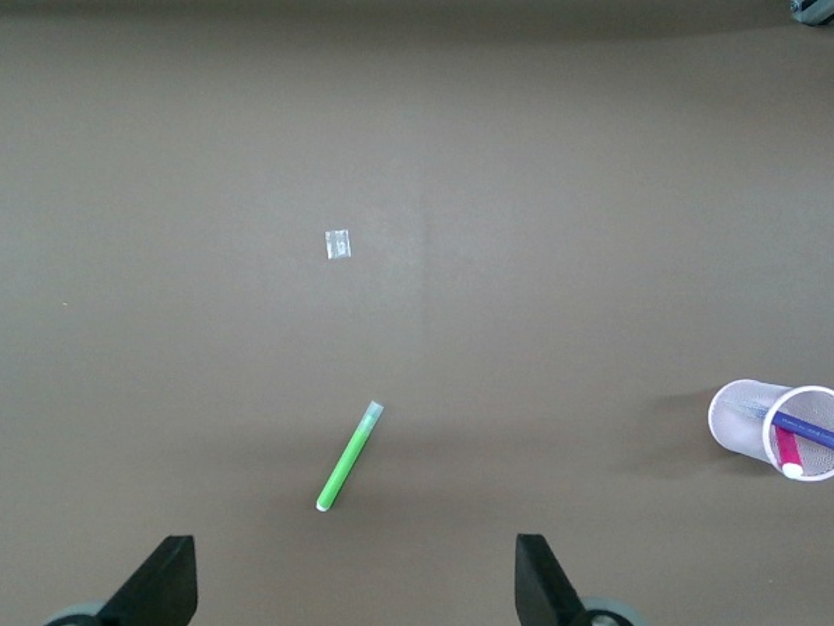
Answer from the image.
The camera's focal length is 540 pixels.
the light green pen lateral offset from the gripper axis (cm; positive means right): -4.0
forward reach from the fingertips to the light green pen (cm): 41.7
